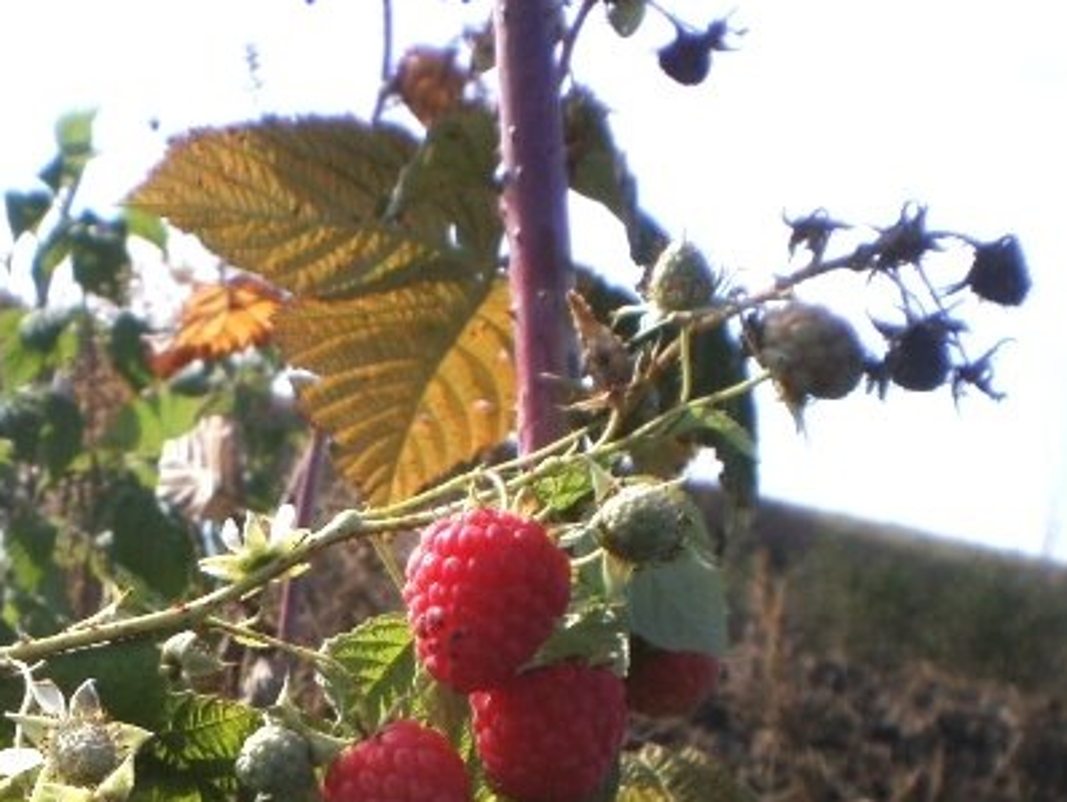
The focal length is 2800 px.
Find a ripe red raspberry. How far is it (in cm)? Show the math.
Pixel: (483, 596)
Edge pixels: (443, 682), (518, 516)
Apparent size = √((518 - 443)² + (682 - 516)²) = 182 px
Actual size ≈ 2.2 cm
Depth = focal length · actual size / apparent size = 2800 · 2.2 / 182 = 33.8 cm
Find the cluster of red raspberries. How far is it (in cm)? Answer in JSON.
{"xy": [510, 701], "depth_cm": 34.1}
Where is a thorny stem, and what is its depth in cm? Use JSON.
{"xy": [60, 645], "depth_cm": 34.4}
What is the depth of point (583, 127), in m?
0.428
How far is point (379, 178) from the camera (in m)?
0.445
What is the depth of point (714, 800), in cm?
46.2
